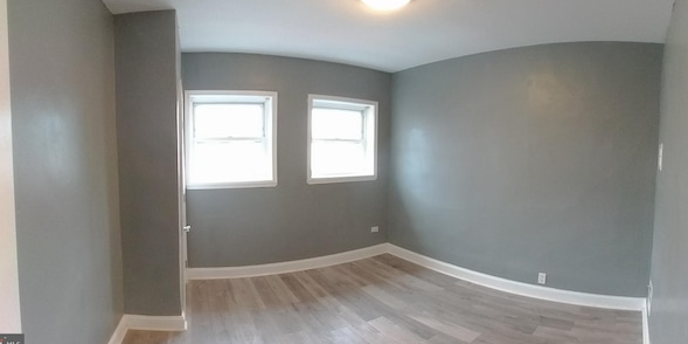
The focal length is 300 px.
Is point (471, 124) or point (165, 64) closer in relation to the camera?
point (165, 64)

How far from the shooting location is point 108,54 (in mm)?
2017

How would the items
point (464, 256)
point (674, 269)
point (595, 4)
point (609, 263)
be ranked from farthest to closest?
point (464, 256) → point (609, 263) → point (595, 4) → point (674, 269)

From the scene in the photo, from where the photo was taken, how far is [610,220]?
275 centimetres

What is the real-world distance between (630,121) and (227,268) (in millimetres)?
4116

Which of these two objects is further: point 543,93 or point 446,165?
point 446,165

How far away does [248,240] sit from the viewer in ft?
11.0

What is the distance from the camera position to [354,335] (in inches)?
91.3

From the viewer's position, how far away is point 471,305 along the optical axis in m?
2.80

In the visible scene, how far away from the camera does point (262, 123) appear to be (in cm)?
345

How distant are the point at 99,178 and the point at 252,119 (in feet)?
5.69

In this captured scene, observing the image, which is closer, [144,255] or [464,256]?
[144,255]

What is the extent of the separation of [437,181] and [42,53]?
11.5 feet

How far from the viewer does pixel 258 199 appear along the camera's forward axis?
3388 millimetres

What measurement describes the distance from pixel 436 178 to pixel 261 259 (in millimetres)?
2283

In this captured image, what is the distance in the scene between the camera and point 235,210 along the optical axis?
130 inches

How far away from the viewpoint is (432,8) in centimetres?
215

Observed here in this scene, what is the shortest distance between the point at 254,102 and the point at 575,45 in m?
3.24

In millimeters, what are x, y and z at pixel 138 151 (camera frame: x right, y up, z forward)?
(-1515, 151, 2166)

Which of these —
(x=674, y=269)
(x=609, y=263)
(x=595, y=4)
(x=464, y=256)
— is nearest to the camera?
(x=674, y=269)

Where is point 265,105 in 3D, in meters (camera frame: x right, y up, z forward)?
(-0.91, 0.76, 3.42)

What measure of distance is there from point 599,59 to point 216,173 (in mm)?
3913

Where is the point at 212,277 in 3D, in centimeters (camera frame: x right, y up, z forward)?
(-144, -114, 324)
